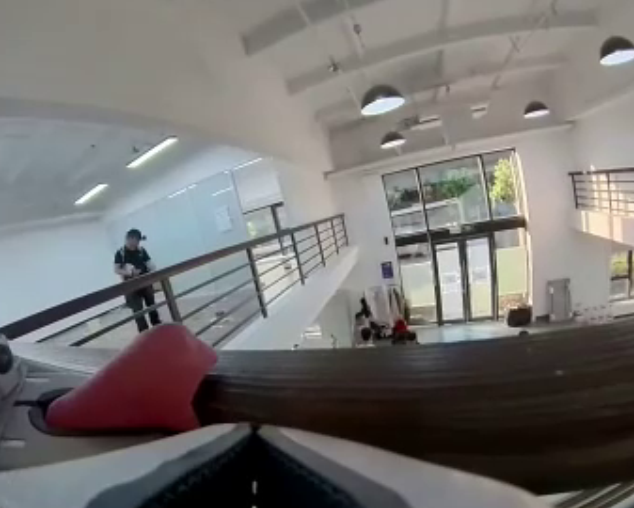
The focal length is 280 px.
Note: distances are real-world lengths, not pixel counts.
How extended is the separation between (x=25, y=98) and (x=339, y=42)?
412.8cm

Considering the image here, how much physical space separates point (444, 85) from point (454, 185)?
248.9 cm

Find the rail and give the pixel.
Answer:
(548,388)

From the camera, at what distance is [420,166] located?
710.7 centimetres

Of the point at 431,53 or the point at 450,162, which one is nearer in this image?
the point at 431,53

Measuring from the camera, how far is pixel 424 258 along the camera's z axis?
7420mm

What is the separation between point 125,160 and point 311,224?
4214 millimetres

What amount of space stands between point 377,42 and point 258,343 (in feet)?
15.136

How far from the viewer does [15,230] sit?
153.23 inches

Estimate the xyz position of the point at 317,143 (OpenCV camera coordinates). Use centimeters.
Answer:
(4.5, -235.4, 602.3)

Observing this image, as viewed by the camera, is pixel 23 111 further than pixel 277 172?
No

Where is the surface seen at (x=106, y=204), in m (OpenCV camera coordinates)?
(-4.934, -1.339, 5.602)

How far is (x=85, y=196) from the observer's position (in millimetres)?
4902

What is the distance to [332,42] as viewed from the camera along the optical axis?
12.482 feet

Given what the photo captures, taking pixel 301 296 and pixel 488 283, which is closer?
pixel 301 296

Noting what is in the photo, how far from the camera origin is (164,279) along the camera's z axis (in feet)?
5.736

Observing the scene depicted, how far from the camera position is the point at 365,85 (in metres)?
5.264

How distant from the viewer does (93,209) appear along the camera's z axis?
18.299 ft
